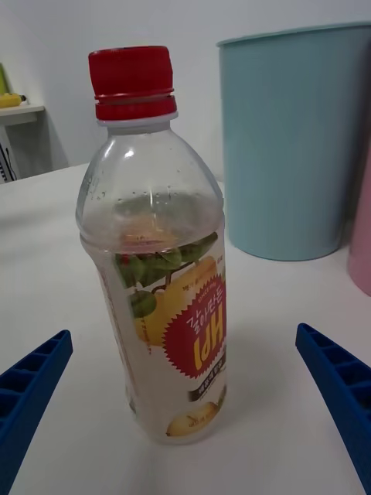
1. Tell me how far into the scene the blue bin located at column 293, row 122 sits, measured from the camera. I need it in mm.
277 millimetres
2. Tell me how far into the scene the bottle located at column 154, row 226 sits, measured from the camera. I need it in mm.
118 millimetres
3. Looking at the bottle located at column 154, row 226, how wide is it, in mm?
62 millimetres
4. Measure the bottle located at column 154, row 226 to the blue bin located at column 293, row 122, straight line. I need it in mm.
223 millimetres
